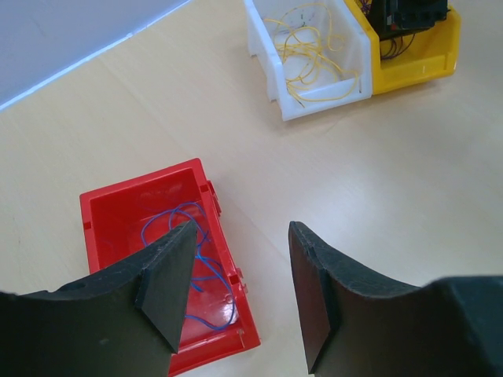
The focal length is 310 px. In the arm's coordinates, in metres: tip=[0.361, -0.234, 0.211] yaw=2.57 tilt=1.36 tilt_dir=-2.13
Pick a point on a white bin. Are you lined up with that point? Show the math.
White bin: pixel (354, 58)
Where the gripper would land if lowered vertically: (257, 292)
Offset right in the image ≈ 0.126 m
Offset up in the image ≈ 0.269 m
Image right, in the arm's axes = (cos(yaw), sin(yaw)) = (cos(2.57), sin(2.57)) = (-0.841, 0.541)
Image up, in the arm's axes = (-sin(yaw), cos(yaw)) = (-0.541, -0.841)
Move = offset right * image right + offset up * image up = 0.126 * (-0.841, 0.541) + 0.269 * (-0.541, -0.841) = (-0.251, -0.158) m
Target = tip + move = (0.361, -0.234) + (-0.251, -0.158) = (0.110, -0.392) m
Length of the move = sqrt((-0.251)^2 + (-0.158)^2) = 0.297 m
Lined up (within 0.02 m)? 0.297 >= 0.02, so no
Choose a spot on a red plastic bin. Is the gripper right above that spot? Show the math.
Red plastic bin: pixel (118, 210)
Where the gripper would land if lowered vertically: (257, 292)
Offset right in the image ≈ -0.140 m
Offset up in the image ≈ 0.074 m
Image right, in the arm's axes = (cos(yaw), sin(yaw)) = (cos(2.57), sin(2.57)) = (-0.841, 0.541)
Image up, in the arm's axes = (-sin(yaw), cos(yaw)) = (-0.541, -0.841)
Move = offset right * image right + offset up * image up = -0.140 * (-0.841, 0.541) + 0.074 * (-0.541, -0.841) = (0.078, -0.138) m
Target = tip + move = (0.361, -0.234) + (0.078, -0.138) = (0.439, -0.372) m
Length of the move = sqrt(0.078^2 + (-0.138)^2) = 0.159 m
Lined up (within 0.02 m)? 0.159 >= 0.02, so no
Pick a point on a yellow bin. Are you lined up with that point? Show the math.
Yellow bin: pixel (430, 59)
Where the gripper would land if lowered vertically: (257, 292)
Offset right in the image ≈ 0.225 m
Offset up in the image ≈ 0.272 m
Image right, in the arm's axes = (cos(yaw), sin(yaw)) = (cos(2.57), sin(2.57)) = (-0.841, 0.541)
Image up, in the arm's axes = (-sin(yaw), cos(yaw)) = (-0.541, -0.841)
Move = offset right * image right + offset up * image up = 0.225 * (-0.841, 0.541) + 0.272 * (-0.541, -0.841) = (-0.336, -0.107) m
Target = tip + move = (0.361, -0.234) + (-0.336, -0.107) = (0.025, -0.341) m
Length of the move = sqrt((-0.336)^2 + (-0.107)^2) = 0.353 m
Lined up (within 0.02 m)? 0.353 >= 0.02, so no
